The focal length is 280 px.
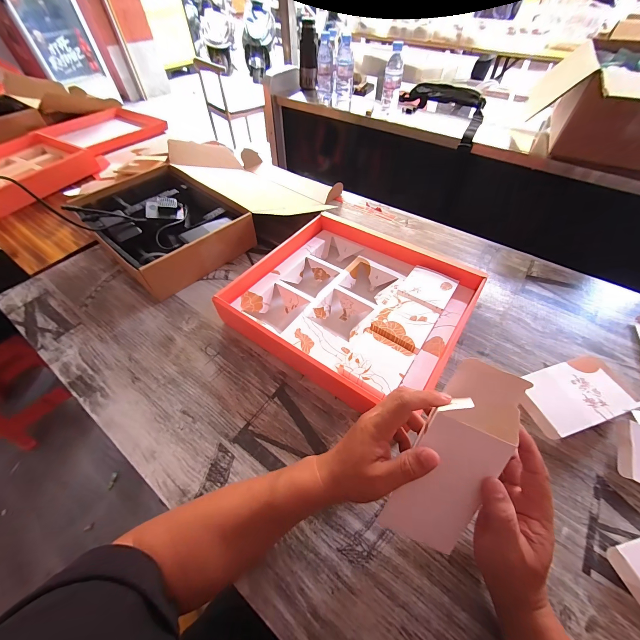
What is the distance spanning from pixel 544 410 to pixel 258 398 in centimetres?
40.2

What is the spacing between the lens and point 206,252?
1.948 ft

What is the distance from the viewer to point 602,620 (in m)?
0.292

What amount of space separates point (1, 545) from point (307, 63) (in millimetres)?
2063

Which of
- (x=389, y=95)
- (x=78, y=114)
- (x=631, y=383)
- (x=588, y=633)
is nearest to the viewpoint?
(x=588, y=633)

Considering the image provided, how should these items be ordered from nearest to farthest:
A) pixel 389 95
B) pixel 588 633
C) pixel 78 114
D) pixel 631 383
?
1. pixel 588 633
2. pixel 631 383
3. pixel 389 95
4. pixel 78 114

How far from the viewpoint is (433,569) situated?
1.045 feet

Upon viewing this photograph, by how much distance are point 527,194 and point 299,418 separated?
165.6 centimetres

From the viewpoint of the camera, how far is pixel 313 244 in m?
0.628

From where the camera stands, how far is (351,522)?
34.5cm

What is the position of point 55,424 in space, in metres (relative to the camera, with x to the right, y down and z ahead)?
(-1.038, 0.410, 1.101)

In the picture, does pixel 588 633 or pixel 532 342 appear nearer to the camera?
pixel 588 633

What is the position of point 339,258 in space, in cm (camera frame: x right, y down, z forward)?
(4.4, -14.1, 64.1)

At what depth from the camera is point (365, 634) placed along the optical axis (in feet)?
0.945

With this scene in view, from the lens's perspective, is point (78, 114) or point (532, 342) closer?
point (532, 342)

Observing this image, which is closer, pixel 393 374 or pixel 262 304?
pixel 393 374

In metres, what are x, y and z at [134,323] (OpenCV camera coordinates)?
(-0.356, 0.008, 0.539)

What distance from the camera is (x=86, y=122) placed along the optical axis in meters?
1.248

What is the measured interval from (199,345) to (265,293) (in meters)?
0.151

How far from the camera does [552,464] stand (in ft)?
1.261

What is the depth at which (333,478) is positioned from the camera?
28.1 cm

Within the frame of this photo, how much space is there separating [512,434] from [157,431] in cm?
45.2

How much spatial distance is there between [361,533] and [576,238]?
4.904 feet
